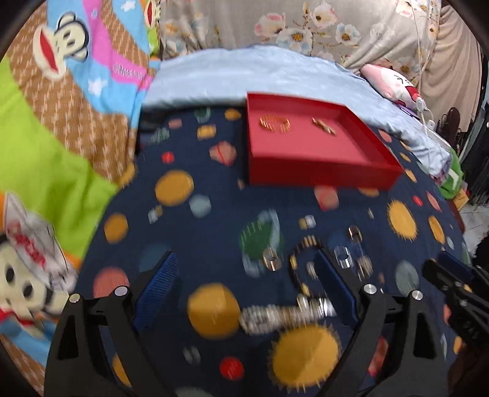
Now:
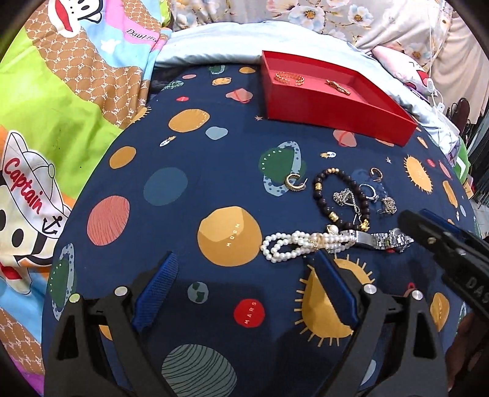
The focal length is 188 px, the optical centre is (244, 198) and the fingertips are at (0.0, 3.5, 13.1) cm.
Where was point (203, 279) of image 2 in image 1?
[194, 345]
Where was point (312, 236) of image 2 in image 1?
[282, 313]
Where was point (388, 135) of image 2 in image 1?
[372, 184]
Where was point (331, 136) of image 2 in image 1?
[312, 198]
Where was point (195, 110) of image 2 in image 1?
[180, 174]
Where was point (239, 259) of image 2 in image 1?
[222, 334]
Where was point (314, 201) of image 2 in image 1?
[288, 276]
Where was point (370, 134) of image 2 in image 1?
[353, 187]
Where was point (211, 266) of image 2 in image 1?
[200, 335]
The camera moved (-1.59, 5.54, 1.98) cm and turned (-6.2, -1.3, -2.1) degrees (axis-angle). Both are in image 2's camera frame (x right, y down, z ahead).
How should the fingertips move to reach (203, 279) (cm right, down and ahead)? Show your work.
Match in image 1: (194, 345)
Lens distortion: too large to triangulate
Estimated depth ~ 11.3 cm
Right of the camera ~ -2.7 cm
Down from the camera ~ 5.3 cm
From the fingertips = (right, down, depth) - fingertips = (-2.7, 5.3, 11.3) - (0.0, 3.5, 13.1) = (-2.7, 1.8, -1.8) cm
If I closed now, would that point be between the fingertips? maybe
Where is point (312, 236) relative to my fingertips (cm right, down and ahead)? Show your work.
Match in image 1: (282, 313)
Lens distortion: too large to triangulate
Estimated depth ~ 12.3 cm
Right of the camera ~ 4.7 cm
Down from the camera ~ 2.6 cm
From the fingertips = (right, down, depth) - fingertips = (4.7, 2.6, 12.3) - (0.0, 3.5, 13.1) = (4.7, -0.9, -0.8) cm
If I closed now, would that point be between the fingertips? maybe
